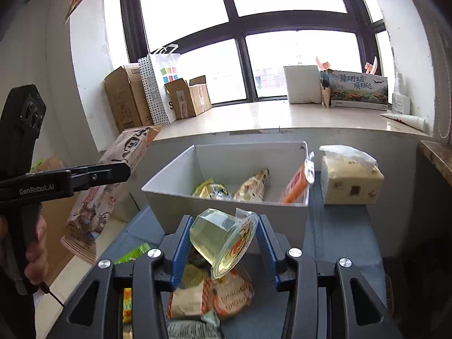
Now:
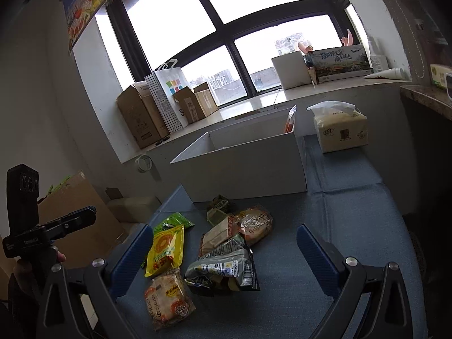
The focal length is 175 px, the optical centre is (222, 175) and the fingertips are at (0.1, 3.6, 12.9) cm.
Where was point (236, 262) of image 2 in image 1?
out of view
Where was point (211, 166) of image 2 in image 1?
[190, 208]
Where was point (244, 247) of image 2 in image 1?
[218, 333]
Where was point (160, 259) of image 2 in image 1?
[127, 310]
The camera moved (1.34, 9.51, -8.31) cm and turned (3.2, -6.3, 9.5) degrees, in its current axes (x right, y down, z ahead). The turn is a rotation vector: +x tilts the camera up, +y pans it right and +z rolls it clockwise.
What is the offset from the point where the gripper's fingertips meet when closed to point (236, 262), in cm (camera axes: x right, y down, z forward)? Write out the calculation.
Match in image 1: out of view, so can't triangulate
Depth by eye ~ 18.3 cm
Right of the camera ~ 1.5 cm
Down from the camera ~ 10.1 cm
From the fingertips = (right, down, depth) - fingertips = (1.5, 10.1, 18.3) - (0.1, 3.6, 12.9) = (1.4, 6.5, 5.4) cm
Between the fingers? no
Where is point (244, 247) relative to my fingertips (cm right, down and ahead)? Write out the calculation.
Match in image 1: (218, 333)
Lens distortion: too large to triangulate
Depth by eye ~ 20.9 cm
Right of the camera ~ 2.7 cm
Down from the camera ~ 9.2 cm
From the fingertips = (right, down, depth) - fingertips = (2.7, 9.2, 20.9) - (0.1, 3.6, 12.9) = (2.6, 5.6, 8.0) cm
Between the fingers? no
